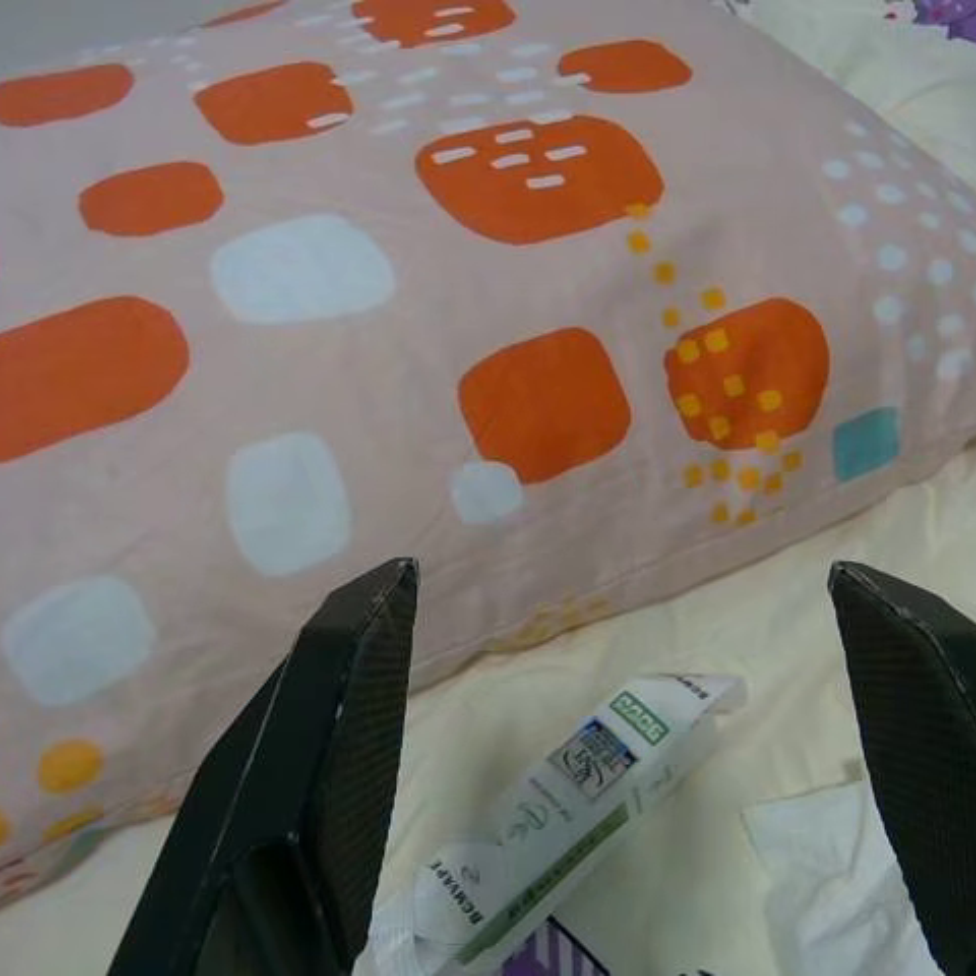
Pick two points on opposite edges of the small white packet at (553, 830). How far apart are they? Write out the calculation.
Real span ≈ 4.2 cm
Endpoints: (512, 785), (589, 869)
Apparent span = √((589 − 512)² + (869 − 785)²) = 114 px
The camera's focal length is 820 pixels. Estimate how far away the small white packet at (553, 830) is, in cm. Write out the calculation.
Depth = focal length × real span / apparent span = 820 × 4.2 / 114 = 30.2 cm
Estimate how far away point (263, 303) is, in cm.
27.4
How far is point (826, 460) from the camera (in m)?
0.35
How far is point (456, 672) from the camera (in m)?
0.32
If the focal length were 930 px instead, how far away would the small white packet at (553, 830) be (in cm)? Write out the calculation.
Depth = focal length × real span / apparent span = 930 × 4.2 / 114 = 34.3 cm
